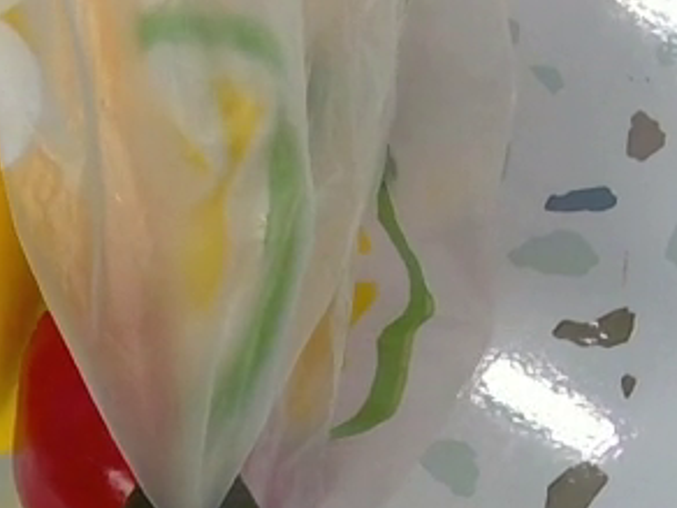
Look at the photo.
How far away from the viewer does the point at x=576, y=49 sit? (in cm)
23.2 cm
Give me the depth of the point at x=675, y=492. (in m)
0.253 m
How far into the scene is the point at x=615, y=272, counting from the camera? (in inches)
9.5 in
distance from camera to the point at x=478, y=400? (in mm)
257 mm
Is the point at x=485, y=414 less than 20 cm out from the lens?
nope
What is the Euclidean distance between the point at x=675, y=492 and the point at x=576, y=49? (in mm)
119 mm
